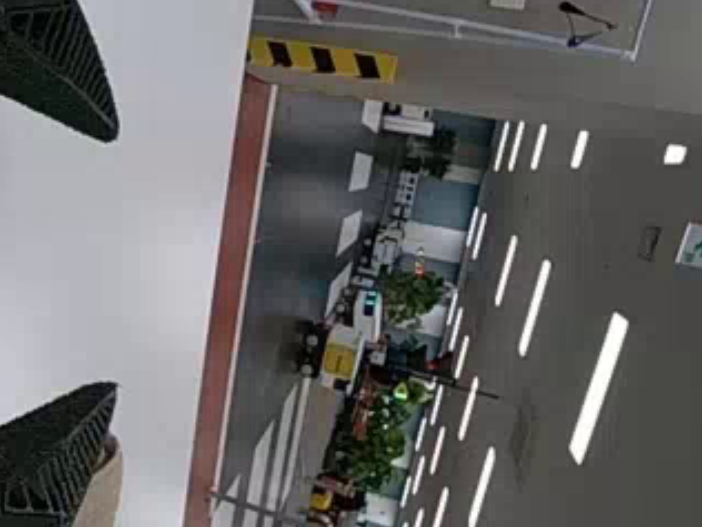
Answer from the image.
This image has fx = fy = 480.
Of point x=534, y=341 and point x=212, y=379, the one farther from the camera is point x=534, y=341.
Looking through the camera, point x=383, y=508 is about 37 ft away.
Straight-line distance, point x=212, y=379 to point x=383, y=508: 32 ft.
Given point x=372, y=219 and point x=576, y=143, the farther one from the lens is point x=372, y=219.
